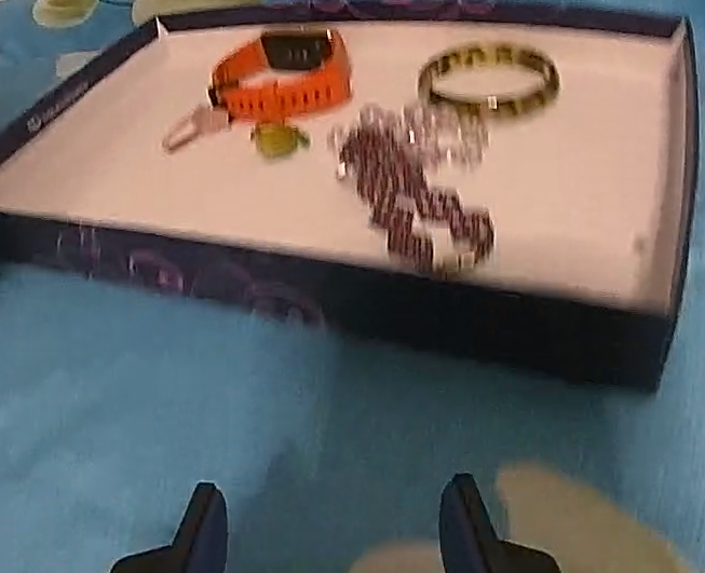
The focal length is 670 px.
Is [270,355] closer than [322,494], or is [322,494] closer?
[322,494]

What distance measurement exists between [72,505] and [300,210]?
12.9 centimetres

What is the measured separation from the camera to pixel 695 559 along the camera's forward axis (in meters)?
0.122

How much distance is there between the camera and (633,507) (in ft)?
0.444

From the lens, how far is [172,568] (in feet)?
0.285

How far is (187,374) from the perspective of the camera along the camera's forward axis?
0.191 meters

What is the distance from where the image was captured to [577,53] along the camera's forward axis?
278mm

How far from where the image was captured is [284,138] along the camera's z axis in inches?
10.42

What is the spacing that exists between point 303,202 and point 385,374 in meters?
0.089

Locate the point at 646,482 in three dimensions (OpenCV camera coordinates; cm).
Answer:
(6.9, 4.5, 13.9)

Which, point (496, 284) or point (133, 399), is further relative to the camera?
point (133, 399)

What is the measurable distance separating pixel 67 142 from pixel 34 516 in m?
0.216

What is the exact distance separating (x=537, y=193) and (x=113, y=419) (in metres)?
0.157

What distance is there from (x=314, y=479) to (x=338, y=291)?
0.050 meters

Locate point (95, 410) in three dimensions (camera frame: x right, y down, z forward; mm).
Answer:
(-78, 37, 188)

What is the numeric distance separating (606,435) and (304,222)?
0.128 metres

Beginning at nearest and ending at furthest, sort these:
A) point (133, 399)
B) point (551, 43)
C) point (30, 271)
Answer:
point (133, 399)
point (30, 271)
point (551, 43)

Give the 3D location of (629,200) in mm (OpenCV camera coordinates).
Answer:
(95, -31, 211)

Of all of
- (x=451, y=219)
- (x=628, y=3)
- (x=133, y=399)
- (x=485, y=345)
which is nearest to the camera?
(x=485, y=345)

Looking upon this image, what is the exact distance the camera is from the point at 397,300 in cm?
16.9

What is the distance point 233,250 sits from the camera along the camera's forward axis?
184 mm

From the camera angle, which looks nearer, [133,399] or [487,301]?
[487,301]

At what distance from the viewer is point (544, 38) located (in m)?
0.283
